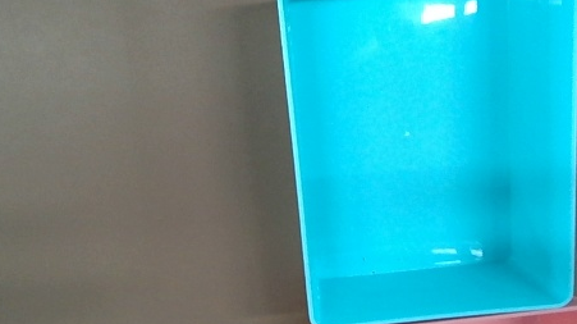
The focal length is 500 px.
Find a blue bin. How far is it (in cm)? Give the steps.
Position in the image: (431, 54)
Edge pixels: (293, 144), (576, 116)
Size in the image = √((576 - 293)² + (144 - 116)²) = 284 px
True size ≈ 25.7 cm
Distance = focal length · true size / size in the image = 500 · 25.7 / 284 = 45.2 cm
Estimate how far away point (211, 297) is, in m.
0.562
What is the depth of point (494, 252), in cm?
54.5
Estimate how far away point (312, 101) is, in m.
0.514
